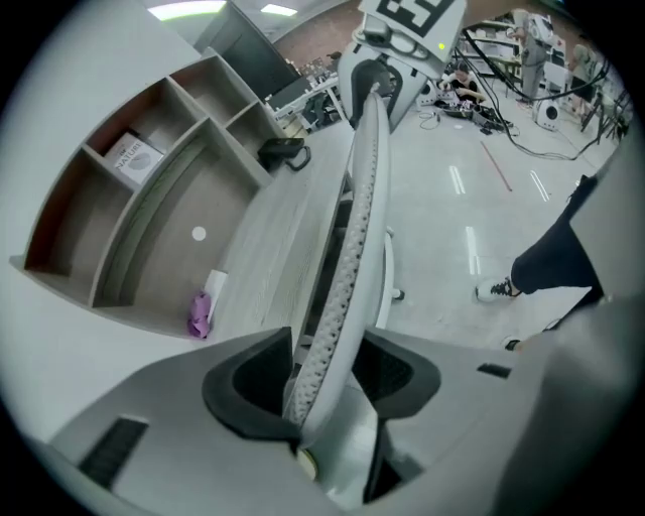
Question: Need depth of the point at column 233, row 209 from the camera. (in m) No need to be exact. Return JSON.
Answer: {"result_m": 0.56}

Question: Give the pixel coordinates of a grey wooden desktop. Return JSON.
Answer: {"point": [271, 242]}

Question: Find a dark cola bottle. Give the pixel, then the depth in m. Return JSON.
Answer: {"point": null, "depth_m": null}

